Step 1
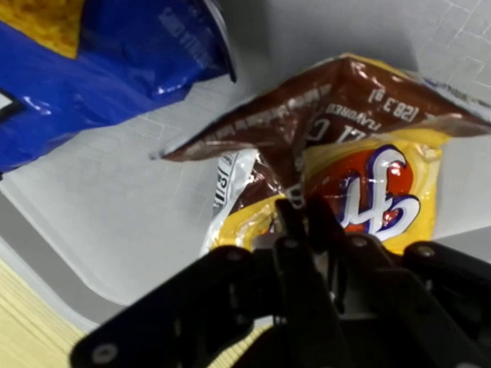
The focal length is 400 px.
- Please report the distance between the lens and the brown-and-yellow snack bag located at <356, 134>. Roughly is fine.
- 151 mm
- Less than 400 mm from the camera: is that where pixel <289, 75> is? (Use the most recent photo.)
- Yes
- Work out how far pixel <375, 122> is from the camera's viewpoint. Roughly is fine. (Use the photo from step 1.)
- 146 mm
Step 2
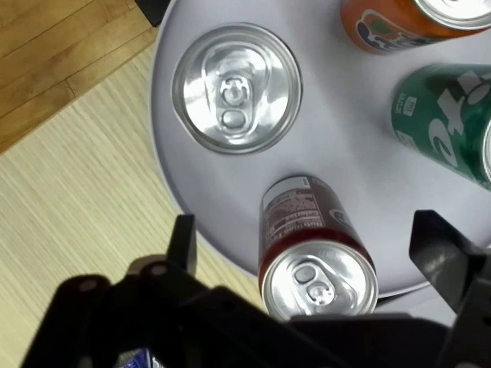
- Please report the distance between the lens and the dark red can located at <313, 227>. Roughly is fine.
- 194 mm
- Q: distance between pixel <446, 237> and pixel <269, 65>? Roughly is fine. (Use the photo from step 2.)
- 91 mm
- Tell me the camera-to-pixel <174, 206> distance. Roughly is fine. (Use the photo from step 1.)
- 214 mm
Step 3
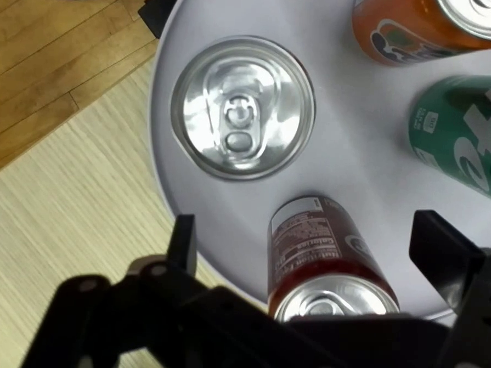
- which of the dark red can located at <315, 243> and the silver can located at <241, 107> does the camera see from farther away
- The dark red can
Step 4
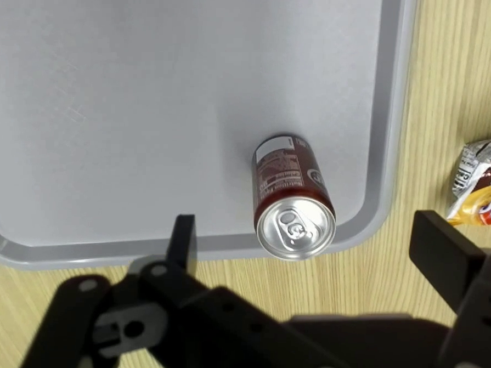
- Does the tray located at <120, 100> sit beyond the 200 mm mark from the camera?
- Yes
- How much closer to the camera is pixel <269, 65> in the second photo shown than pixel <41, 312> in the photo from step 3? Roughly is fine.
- 133 mm
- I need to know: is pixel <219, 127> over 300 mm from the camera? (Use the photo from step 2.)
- No
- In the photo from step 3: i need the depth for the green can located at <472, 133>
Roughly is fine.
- 178 mm
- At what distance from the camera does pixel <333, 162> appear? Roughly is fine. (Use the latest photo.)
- 368 mm
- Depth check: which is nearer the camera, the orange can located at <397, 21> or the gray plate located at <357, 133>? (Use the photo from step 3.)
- The orange can
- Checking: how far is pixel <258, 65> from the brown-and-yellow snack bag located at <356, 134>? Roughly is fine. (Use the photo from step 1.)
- 51 mm
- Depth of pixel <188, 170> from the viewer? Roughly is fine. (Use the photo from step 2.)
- 277 mm
